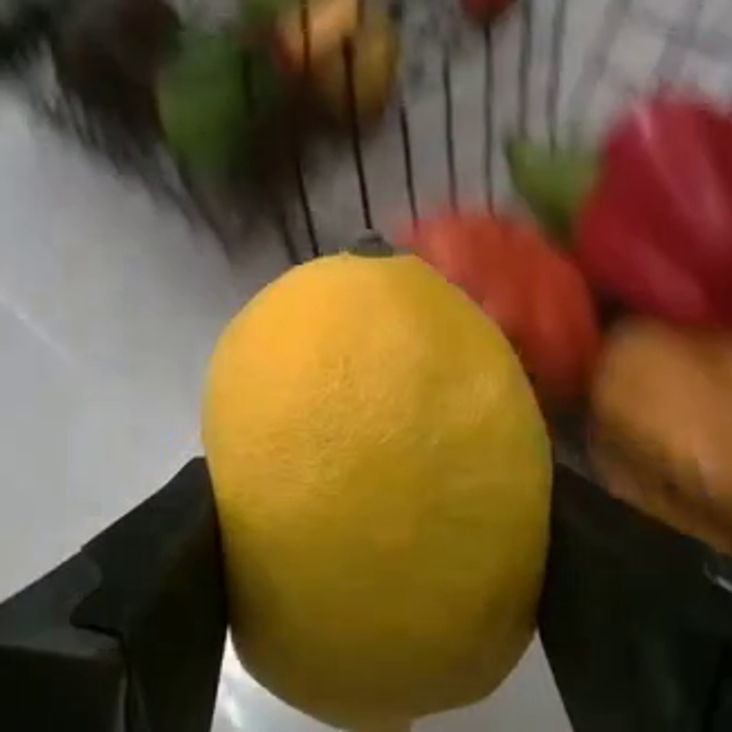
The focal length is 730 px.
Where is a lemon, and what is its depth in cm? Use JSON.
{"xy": [376, 492], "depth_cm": 8.1}
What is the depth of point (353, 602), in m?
0.083
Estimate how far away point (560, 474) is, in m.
0.098
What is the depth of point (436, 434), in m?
0.082
